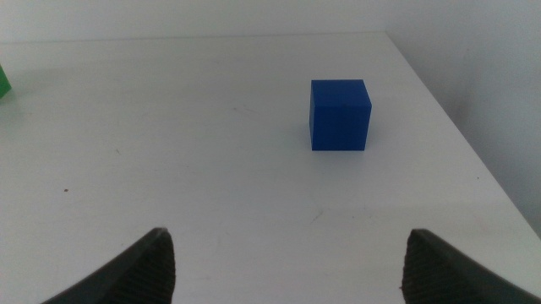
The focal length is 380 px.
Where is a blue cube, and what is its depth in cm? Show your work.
Position in the image: (341, 105)
Endpoints: (340, 80), (340, 149)
Span in the image = 149 - 80 = 69 px
Physical span ≈ 6.8 cm
Distance from the camera = focal length × physical span / span in the image = 380 × 6.8 / 69 = 37.4 cm
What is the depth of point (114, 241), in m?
0.289
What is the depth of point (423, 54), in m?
0.634
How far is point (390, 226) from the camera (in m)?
0.295
